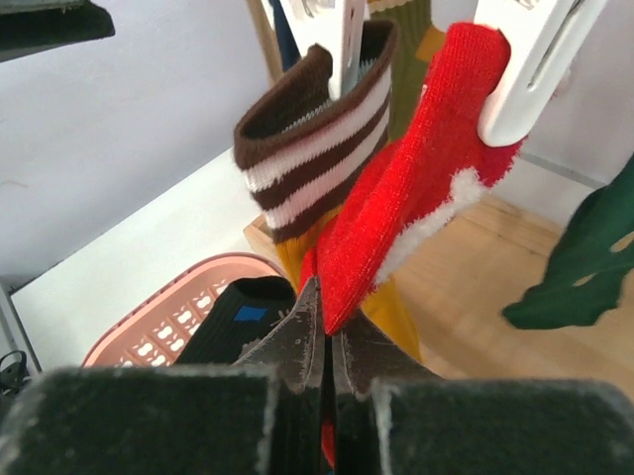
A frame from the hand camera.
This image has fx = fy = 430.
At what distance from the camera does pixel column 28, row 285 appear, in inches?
27.5

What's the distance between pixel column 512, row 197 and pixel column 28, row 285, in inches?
30.0

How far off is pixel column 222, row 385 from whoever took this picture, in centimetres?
3.3

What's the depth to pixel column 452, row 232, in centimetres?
57.1

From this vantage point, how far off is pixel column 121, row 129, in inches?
29.0

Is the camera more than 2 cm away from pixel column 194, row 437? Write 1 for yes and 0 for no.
1

